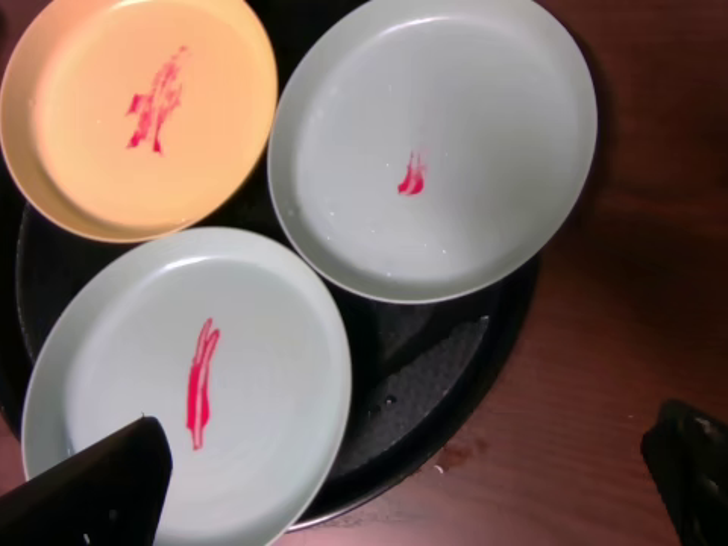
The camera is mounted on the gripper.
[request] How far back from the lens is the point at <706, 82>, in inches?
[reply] 10.7
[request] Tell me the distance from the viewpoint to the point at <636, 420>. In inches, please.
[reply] 9.6
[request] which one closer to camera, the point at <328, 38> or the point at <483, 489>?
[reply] point at <483, 489>
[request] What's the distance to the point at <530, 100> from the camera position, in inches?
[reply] 10.4
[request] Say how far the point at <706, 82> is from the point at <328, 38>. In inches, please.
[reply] 8.8
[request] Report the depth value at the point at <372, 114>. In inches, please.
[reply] 11.6
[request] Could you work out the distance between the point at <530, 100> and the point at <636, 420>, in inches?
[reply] 7.1
